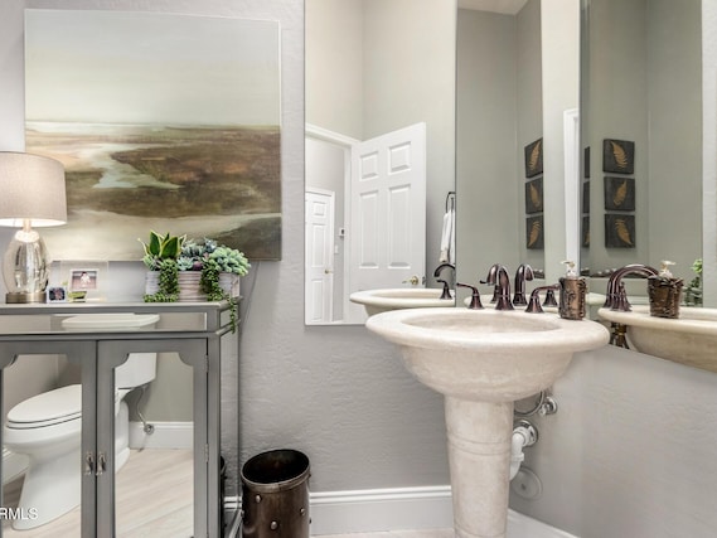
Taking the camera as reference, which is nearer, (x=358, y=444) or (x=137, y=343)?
(x=137, y=343)

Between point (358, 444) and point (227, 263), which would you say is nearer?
point (227, 263)

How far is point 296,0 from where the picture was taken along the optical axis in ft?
4.63

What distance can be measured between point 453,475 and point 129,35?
196 cm

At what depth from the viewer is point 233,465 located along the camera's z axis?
1.39 m

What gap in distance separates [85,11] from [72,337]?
125 centimetres

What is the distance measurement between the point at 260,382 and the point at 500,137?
1.38 m

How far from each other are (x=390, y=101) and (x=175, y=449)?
148 centimetres

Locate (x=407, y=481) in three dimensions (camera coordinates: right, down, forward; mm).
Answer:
(207, 905, 1479)

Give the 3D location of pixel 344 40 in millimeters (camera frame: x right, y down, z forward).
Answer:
(-59, -941, 1432)

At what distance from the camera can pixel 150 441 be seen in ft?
3.51

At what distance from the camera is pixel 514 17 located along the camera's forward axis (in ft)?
4.42

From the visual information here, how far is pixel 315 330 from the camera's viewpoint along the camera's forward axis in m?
1.44

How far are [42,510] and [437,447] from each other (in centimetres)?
137

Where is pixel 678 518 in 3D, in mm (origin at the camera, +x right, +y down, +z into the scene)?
(842, 657, 932)

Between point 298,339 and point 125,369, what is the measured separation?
603 mm

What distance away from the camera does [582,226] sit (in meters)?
1.20

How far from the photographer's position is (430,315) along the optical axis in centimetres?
117

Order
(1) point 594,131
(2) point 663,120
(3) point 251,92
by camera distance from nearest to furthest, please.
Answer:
(2) point 663,120 → (1) point 594,131 → (3) point 251,92

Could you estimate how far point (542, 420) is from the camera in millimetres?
1286

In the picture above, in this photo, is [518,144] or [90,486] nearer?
[90,486]

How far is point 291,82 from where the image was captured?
142 centimetres

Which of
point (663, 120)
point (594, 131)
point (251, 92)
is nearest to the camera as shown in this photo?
point (663, 120)
